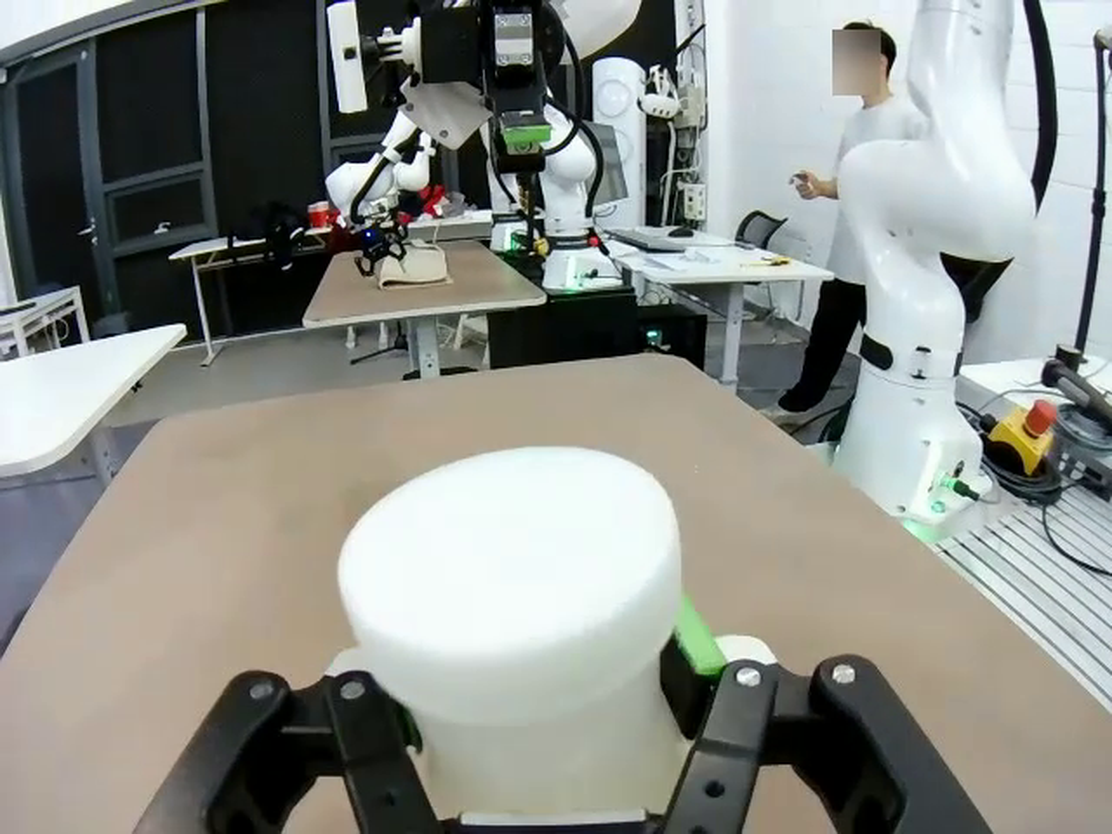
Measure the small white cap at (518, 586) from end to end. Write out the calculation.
Physical span ≈ 5.8 cm
Endpoints: (347, 611), (679, 563)
Span in the image = √((679 − 347)² + (611 − 563)²) = 335 px
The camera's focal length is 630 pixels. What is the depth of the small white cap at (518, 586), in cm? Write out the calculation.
Distance = focal length × physical span / span in the image = 630 × 5.8 / 335 = 10.9 cm
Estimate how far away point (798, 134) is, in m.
3.33
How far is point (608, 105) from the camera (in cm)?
385.7
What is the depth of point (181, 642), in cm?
29.4
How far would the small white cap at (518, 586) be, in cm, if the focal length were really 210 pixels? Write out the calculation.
Distance = focal length × physical span / span in the image = 210 × 5.8 / 335 = 3.6 cm
